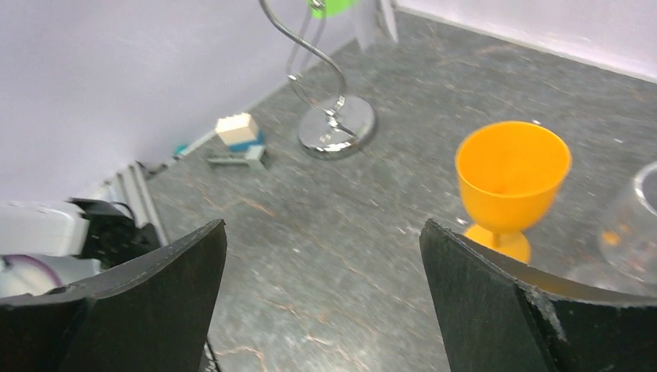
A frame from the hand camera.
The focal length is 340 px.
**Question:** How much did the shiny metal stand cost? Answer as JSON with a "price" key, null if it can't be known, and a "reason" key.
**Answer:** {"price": null, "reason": "can't tell the cost from a photo"}

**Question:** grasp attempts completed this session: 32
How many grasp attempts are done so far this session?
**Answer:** 32 grasp attempts

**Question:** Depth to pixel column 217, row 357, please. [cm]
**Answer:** 41.9cm or so.

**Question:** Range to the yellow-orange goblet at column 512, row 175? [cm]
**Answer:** Estimated at 34.0cm.

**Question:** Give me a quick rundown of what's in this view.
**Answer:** Two dark gripper fingers reach in from the bottom over a grey, marbled-looking surface. An orange goblet stands on the right with a clear glass beside it at the edge of the frame. Toward the back there's a shiny metal stand with a round base and a few small items near the wall, plus some white and black equipment on the left.

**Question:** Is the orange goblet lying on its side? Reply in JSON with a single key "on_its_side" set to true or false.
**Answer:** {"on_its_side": false}

